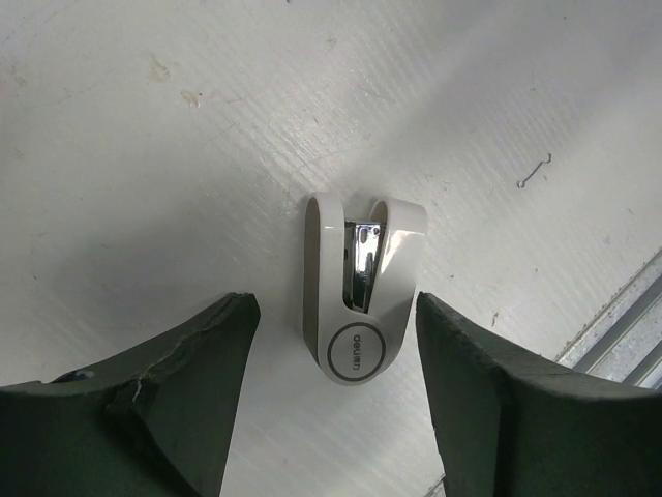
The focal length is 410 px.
Please tell me whether the white stapler at x=357, y=300 or the spot at x=512, y=417 is farther from the camera. the white stapler at x=357, y=300
What's the z-distance of the table at x=207, y=155 from the camera? No need to be exact. Spell it out. fourteen centimetres
From where this photo was taken, how far away is the spot at x=282, y=267? No need to be exact. Spell it out. fifteen centimetres
I want to know how far the spot at x=172, y=303 is from the camera. No need to be exact. Spell it out. fifteen centimetres
I want to know how far the spot at x=429, y=132 is from the camera. No need to be exact. Spell it out. sixteen centimetres
Camera distance of the spot at x=287, y=203? No need to be exact. Spell it out. fifteen centimetres
